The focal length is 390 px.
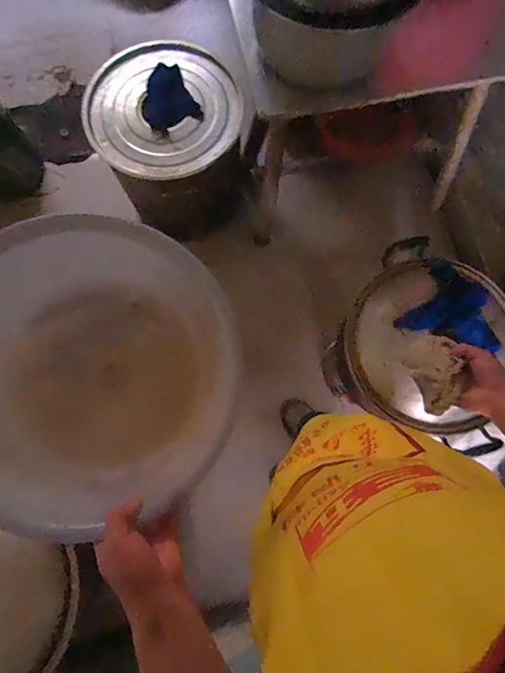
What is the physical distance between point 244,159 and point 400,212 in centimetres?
58.5

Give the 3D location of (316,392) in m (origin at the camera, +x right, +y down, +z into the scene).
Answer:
(0.225, 0.198, 1.384)

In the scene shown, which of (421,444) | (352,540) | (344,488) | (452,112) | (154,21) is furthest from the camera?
(154,21)

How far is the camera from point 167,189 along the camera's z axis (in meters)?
1.38

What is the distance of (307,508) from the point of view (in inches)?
17.40

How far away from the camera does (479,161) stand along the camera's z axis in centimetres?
125.3

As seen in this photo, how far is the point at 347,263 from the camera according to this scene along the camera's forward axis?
4.727 feet

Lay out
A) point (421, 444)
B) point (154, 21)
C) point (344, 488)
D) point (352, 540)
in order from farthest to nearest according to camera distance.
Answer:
1. point (154, 21)
2. point (421, 444)
3. point (344, 488)
4. point (352, 540)

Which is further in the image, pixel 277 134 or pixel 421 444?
pixel 277 134

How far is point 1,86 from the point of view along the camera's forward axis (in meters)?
1.72

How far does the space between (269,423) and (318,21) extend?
1.11 metres

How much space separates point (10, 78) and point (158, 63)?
993mm

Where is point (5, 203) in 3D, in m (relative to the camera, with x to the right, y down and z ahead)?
(-0.956, -0.518, 1.520)

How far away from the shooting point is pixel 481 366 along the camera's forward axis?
55.4cm

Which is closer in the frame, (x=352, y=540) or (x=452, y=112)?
(x=352, y=540)

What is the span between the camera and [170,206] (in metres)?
1.41

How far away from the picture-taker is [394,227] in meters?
1.41

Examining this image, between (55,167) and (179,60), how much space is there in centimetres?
69.6

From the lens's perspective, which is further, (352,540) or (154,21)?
(154,21)

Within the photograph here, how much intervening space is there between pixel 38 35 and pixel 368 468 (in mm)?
2202

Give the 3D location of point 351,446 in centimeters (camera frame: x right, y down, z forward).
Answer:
(15.3, 17.1, 60.9)

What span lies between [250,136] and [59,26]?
45.37 inches

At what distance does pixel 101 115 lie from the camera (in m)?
1.13
